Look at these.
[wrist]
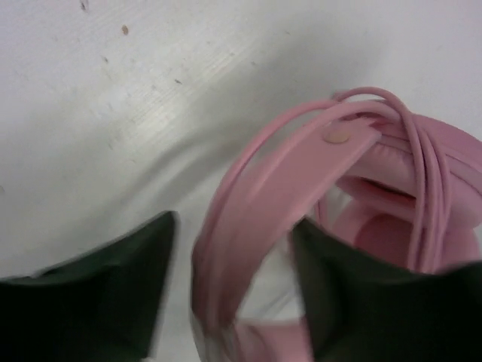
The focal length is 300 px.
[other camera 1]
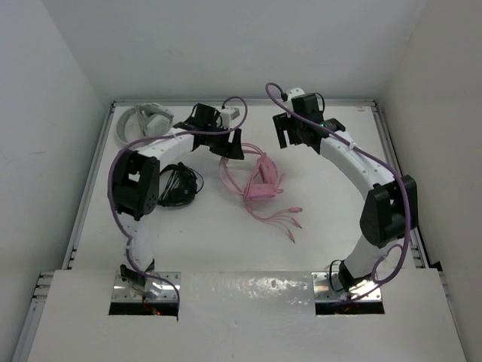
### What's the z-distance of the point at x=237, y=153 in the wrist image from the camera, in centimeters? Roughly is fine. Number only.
24

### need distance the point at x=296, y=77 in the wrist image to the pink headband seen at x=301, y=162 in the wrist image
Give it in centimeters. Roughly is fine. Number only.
17

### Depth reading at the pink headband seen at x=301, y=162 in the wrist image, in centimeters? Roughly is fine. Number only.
11

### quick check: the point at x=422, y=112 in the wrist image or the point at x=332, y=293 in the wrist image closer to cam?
point at x=332, y=293 in the wrist image

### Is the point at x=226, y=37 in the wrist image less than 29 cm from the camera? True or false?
true

